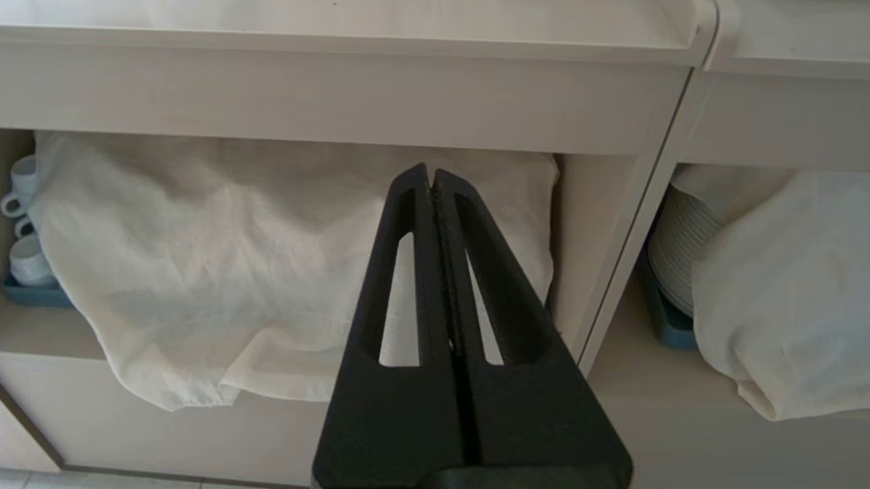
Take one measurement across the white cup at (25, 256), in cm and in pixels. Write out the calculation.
Physical size: about 7.4 cm
Edges: (18, 240), (38, 286)
Size in the image = sqrt((38 - 18)^2 + (286 - 240)^2) = 50 px
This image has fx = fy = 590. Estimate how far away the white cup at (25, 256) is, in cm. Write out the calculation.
Distance from the camera = focal length * physical size / size in the image = 590 * 7.4 / 50 = 87.3 cm
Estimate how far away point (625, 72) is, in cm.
44.9
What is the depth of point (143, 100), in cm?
50.3
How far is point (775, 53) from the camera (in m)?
0.428
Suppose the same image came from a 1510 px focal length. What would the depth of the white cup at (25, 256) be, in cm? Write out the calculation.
Distance from the camera = focal length * physical size / size in the image = 1510 * 7.4 / 50 = 223.5 cm
